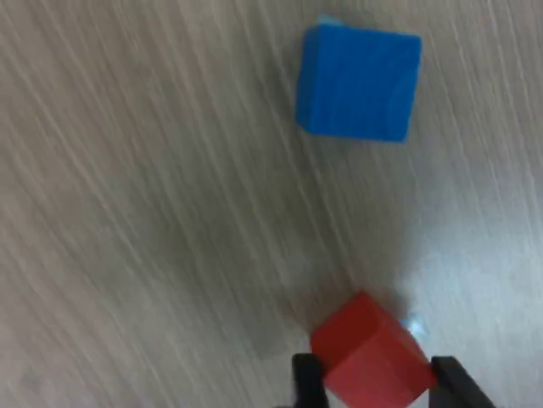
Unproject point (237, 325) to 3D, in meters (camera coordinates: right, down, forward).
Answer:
(-0.011, 0.040, 0.171)

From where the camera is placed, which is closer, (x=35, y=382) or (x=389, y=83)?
(x=389, y=83)

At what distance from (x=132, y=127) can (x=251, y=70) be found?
3.8 centimetres

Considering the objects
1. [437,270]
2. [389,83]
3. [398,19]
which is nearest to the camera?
[389,83]

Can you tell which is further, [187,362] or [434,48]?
[187,362]

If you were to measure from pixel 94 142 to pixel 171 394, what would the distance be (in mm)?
88

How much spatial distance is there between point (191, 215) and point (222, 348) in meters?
0.05

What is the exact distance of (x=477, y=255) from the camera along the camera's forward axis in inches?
6.66

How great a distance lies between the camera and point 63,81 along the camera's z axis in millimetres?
146

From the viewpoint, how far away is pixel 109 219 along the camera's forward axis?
158mm

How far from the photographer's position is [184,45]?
0.477 feet

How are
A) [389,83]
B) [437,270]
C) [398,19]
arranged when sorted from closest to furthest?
[389,83] → [398,19] → [437,270]

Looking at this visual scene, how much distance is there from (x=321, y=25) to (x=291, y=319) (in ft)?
0.31

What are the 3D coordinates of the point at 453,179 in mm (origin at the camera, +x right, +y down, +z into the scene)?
(57, -8, 162)

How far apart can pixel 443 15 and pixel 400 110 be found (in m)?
0.04

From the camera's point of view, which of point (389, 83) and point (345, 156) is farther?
point (345, 156)

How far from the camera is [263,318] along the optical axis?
0.560 feet

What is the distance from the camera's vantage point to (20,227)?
0.515ft

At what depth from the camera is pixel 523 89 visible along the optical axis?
15.5cm

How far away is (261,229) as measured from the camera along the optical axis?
0.16 m

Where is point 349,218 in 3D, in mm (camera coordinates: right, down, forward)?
(25, 4, 163)

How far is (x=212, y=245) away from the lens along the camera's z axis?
0.16m
